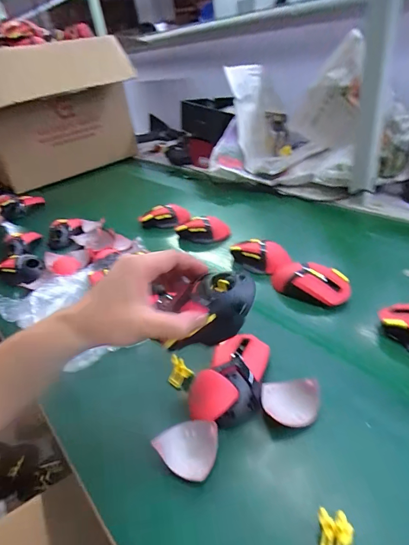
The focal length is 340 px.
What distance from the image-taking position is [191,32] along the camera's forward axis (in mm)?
1202

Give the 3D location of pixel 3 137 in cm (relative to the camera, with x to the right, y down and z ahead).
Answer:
(-71.3, -47.8, 120.3)

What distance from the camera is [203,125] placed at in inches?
42.06

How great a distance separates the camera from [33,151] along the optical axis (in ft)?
4.169

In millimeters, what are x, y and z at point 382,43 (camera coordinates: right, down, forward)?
(321, -414, 611)

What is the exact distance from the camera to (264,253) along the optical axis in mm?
604

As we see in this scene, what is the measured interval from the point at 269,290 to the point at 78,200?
0.858m

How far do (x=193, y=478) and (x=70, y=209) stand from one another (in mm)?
1011

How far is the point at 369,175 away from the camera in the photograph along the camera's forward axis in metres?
0.743

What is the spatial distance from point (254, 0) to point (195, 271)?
1.412 m

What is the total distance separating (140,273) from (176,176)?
85.4 cm

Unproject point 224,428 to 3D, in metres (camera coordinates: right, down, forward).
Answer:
(0.021, 0.166, 0.362)

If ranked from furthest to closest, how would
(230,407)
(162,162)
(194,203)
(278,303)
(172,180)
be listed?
(162,162), (172,180), (194,203), (278,303), (230,407)

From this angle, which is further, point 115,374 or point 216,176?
point 216,176

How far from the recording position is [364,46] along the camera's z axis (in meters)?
0.653

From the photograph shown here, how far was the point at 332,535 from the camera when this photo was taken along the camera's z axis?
0.273 metres

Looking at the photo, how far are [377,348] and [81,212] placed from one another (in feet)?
3.309

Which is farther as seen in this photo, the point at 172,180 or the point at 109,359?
the point at 172,180

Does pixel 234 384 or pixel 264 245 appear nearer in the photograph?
pixel 234 384

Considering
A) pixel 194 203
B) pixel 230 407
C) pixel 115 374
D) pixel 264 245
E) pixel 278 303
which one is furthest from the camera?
pixel 194 203

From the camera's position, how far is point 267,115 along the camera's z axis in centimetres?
93.7

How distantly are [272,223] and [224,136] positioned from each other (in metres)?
0.303

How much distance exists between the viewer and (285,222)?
827 mm
